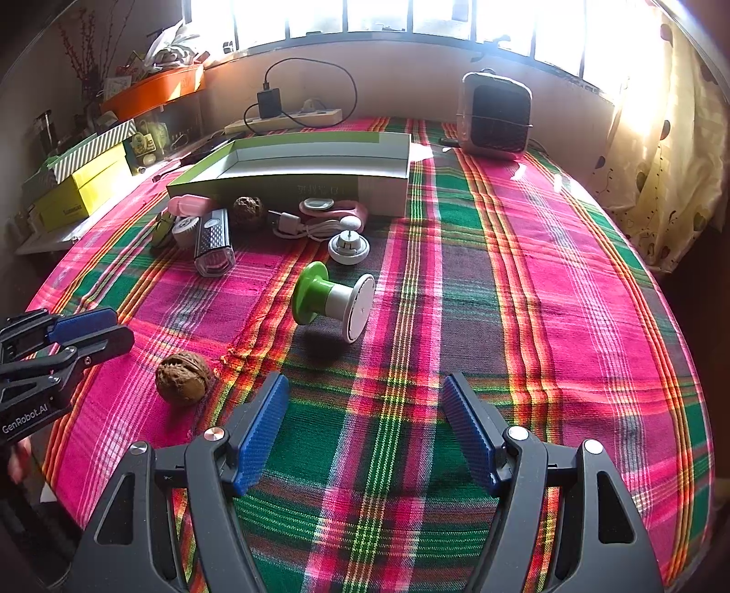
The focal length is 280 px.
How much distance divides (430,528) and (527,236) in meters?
0.22

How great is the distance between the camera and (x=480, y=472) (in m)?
0.07

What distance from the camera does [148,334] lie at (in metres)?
0.14

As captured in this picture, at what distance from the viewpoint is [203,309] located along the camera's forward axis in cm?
15.6

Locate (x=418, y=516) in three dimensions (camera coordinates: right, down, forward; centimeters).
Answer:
(2.1, 8.1, 8.5)

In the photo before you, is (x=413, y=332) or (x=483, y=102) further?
(x=483, y=102)

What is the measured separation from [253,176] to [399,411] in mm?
207

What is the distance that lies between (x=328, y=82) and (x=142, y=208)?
1.575 feet

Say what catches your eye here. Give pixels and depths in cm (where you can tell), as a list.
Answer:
- white power strip [285,123]: 46.3 cm
- plaid tablecloth [524,283]: 16.8 cm
- yellow box [80,191]
- black charger [269,102]: 45.3 cm
- curtain [662,150]
- small heater [496,114]: 29.4 cm

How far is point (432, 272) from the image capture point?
0.18 m

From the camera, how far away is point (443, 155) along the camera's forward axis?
13.32 inches

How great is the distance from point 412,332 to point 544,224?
0.635ft

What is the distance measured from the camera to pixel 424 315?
152 millimetres

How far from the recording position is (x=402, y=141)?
290 millimetres

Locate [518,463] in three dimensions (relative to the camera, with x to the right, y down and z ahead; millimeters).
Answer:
(41, 42, 57)

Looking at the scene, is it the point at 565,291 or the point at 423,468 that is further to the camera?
the point at 565,291

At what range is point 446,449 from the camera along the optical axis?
10.3cm
